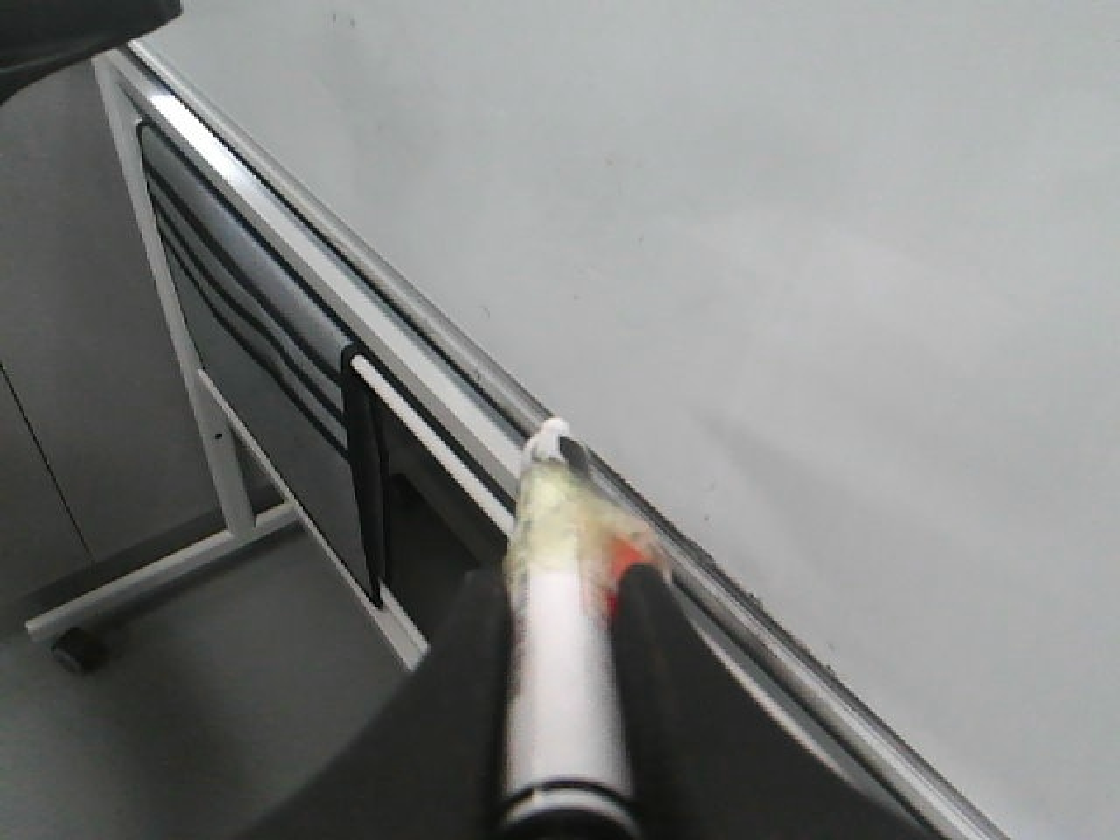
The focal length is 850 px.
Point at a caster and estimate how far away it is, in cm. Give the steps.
Pixel: (79, 651)
Endpoints: (63, 635), (95, 667)
Apparent size = sqrt((95 - 63)^2 + (667 - 635)^2) = 45 px
Actual size ≈ 6.3 cm
Distance from the camera = focal length * actual size / apparent size = 850 * 6.3 / 45 = 119.0 cm
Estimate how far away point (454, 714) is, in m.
0.078
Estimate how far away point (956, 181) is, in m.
0.194
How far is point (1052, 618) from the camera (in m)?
0.216
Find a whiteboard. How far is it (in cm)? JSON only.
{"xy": [791, 245], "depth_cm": 23.8}
